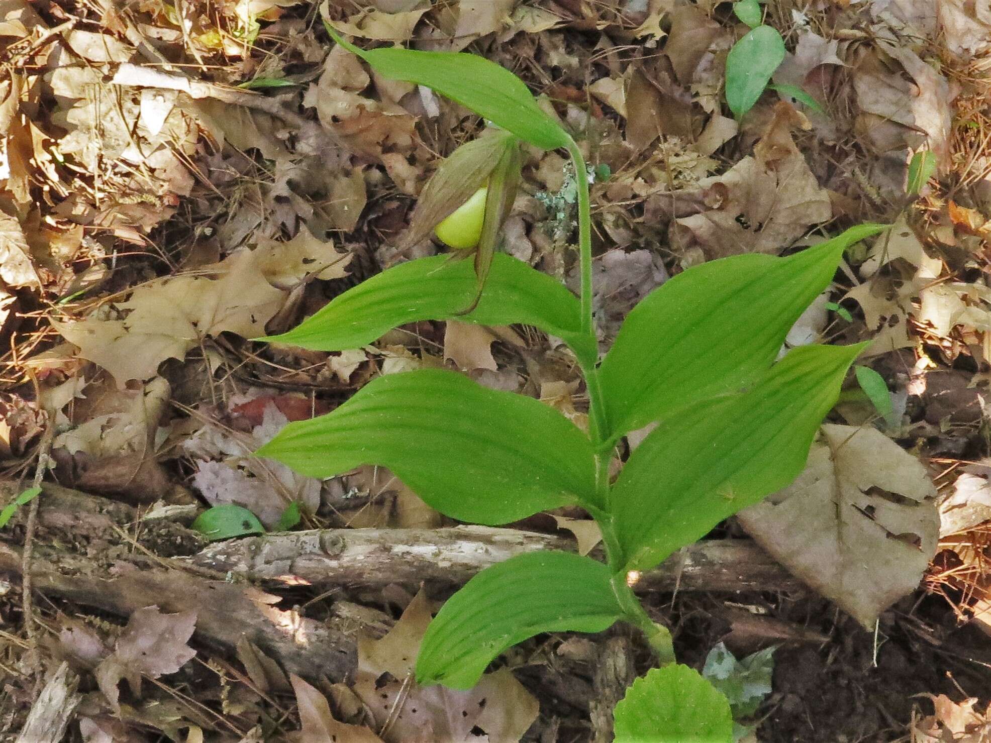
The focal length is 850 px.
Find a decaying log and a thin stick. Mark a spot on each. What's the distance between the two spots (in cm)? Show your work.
Decaying log: at (466, 556), depth ≈ 43.7 cm
Thin stick: at (29, 551), depth ≈ 45.0 cm
Difference across the image ≈ 23.1 cm
Depth difference = 45.0 − 43.7 = 1.3 cm
Straight-line distance = √(difference across the image² + depth difference²) = √(23.1² + 1.3²) = 23.1 cm
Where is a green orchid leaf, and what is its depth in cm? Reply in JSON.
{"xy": [448, 447], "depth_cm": 36.9}
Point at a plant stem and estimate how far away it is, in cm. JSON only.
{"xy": [603, 429], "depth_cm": 36.5}
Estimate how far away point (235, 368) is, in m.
0.521
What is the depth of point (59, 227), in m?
0.571
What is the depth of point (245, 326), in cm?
51.9
